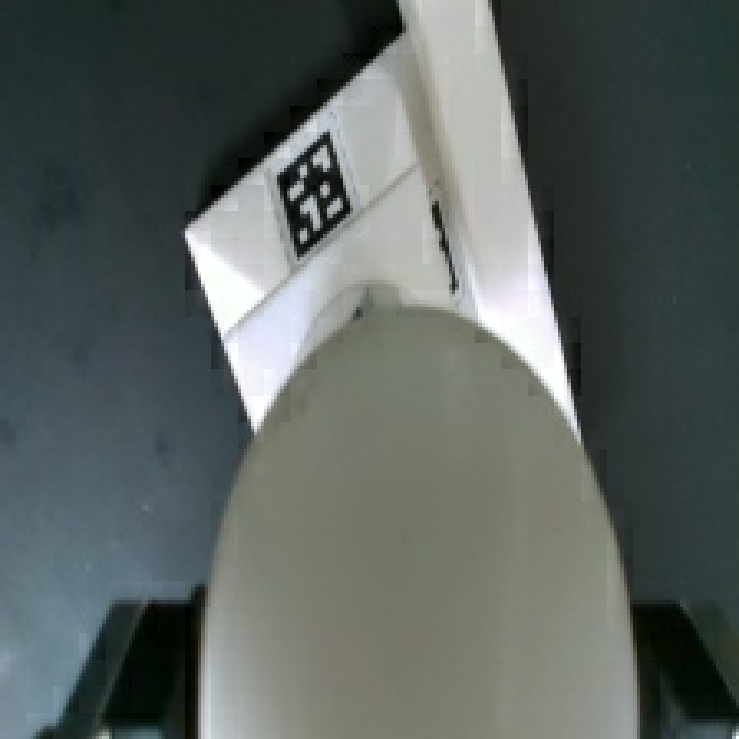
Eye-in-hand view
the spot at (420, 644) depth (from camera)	65mm
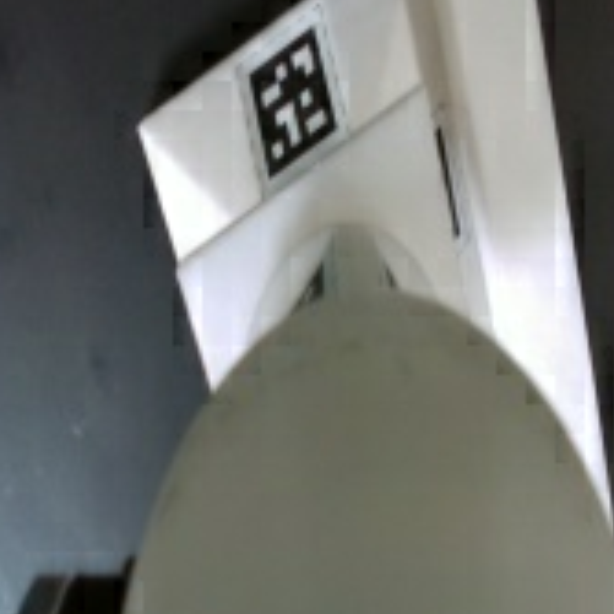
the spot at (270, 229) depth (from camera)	121mm
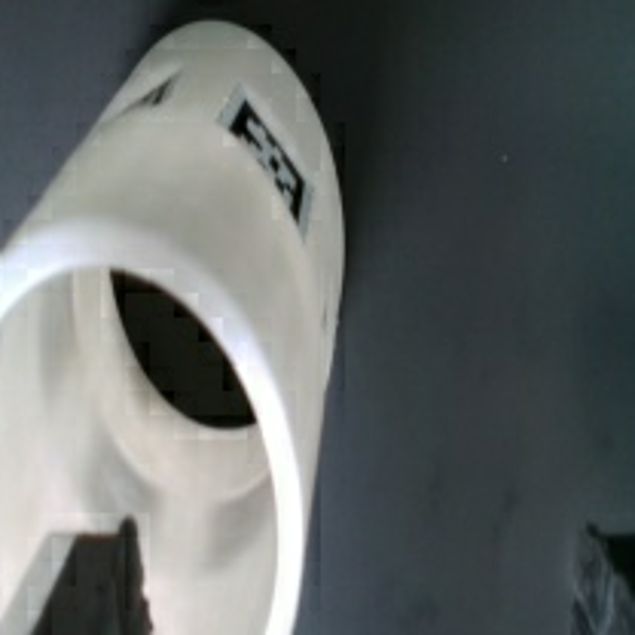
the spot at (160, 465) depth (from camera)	155mm
